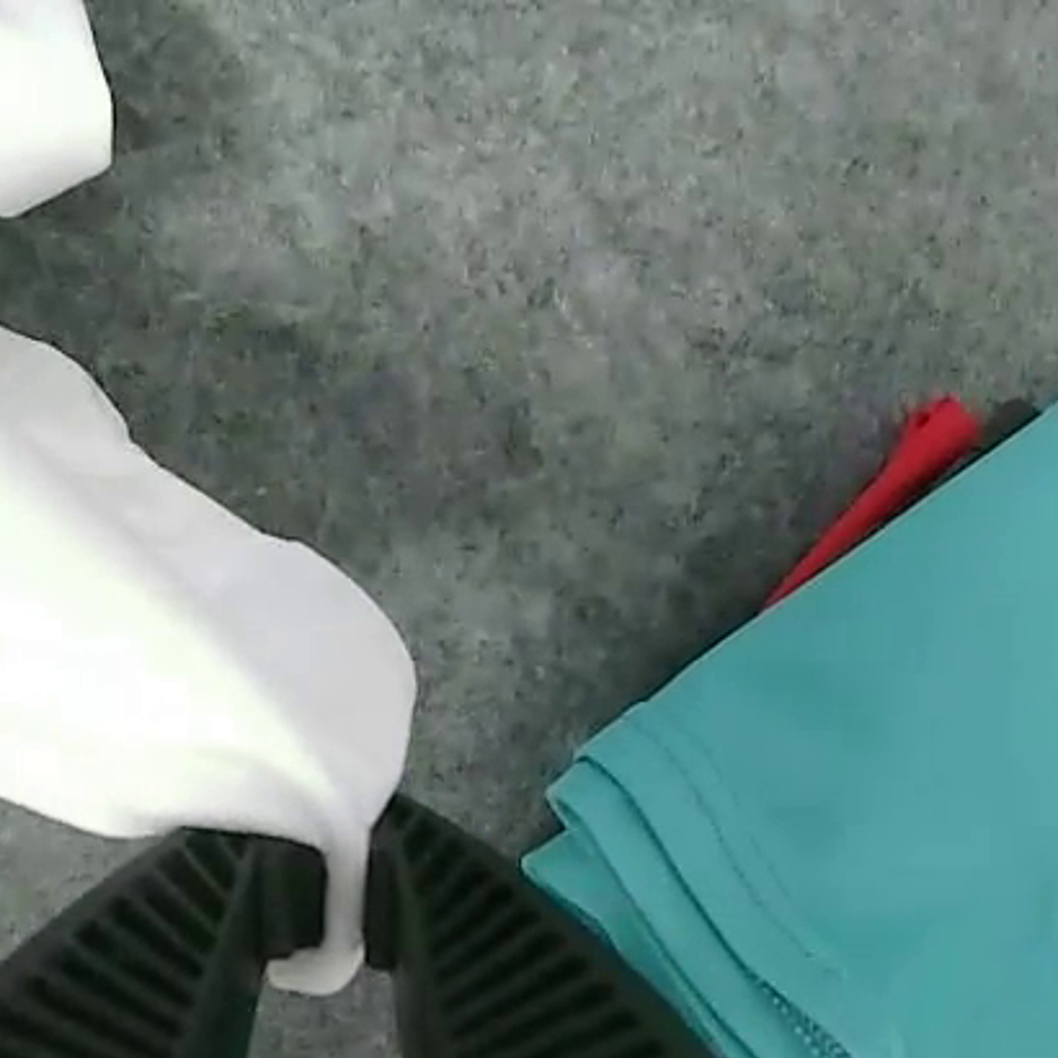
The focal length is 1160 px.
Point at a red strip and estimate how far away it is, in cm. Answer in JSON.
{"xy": [870, 504], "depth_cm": 27.9}
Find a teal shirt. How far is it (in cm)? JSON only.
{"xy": [935, 772], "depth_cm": 24.4}
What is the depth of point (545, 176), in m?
0.267
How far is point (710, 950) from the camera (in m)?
0.230
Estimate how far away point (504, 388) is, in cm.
27.1
